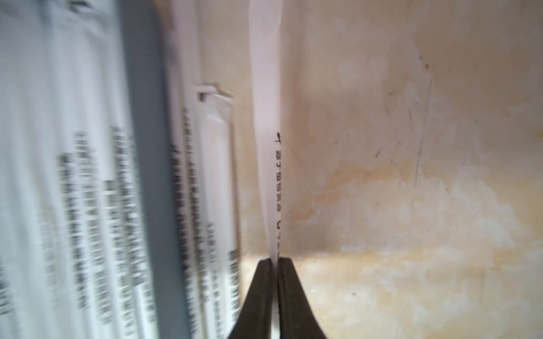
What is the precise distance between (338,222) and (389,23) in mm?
108

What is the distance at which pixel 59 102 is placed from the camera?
9.8 centimetres

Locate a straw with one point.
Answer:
[266,117]

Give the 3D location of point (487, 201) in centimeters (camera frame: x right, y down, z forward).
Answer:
(12.9, 1.9, 11.3)

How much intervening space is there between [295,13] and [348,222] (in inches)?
4.55

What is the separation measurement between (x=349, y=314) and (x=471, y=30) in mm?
171

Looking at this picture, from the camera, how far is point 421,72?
106 mm

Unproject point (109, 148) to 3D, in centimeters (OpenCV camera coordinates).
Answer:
(-8.4, -1.0, 10.0)

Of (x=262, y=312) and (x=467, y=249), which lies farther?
(x=467, y=249)

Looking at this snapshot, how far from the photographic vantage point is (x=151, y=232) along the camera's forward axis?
10.8 cm

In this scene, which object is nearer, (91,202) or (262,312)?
(262,312)

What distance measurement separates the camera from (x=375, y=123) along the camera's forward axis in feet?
0.359

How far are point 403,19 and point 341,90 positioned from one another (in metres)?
0.047

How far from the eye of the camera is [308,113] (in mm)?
109

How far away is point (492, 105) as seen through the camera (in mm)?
107

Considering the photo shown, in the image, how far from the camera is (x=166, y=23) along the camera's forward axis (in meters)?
0.103

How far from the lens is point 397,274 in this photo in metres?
0.120

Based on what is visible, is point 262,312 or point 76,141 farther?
point 76,141
